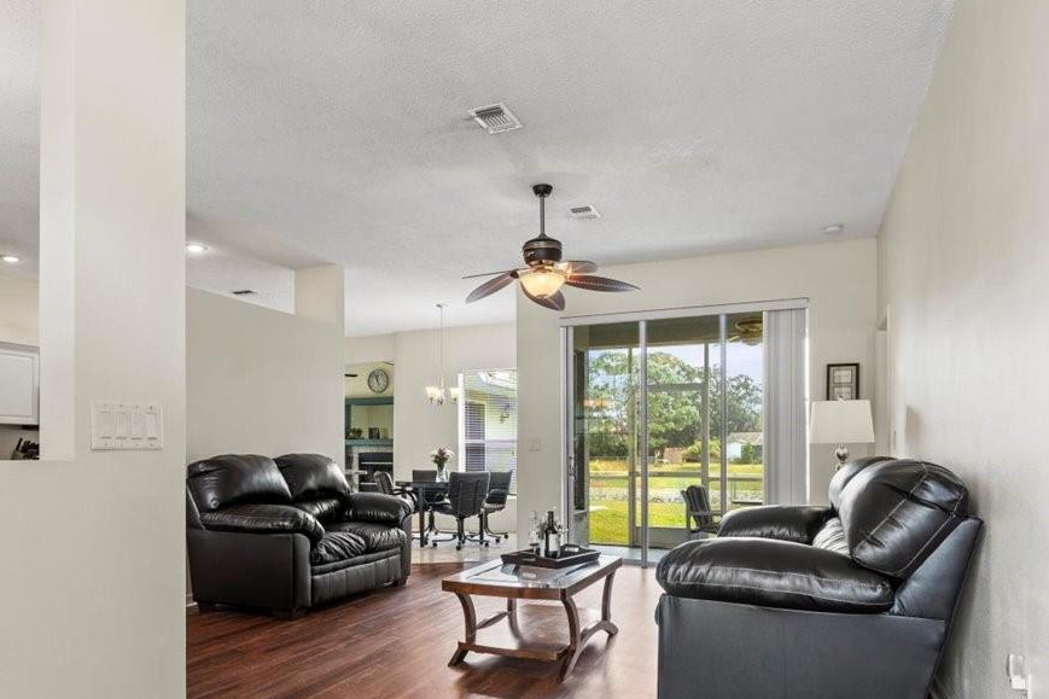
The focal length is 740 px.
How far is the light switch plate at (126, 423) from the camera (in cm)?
189.7
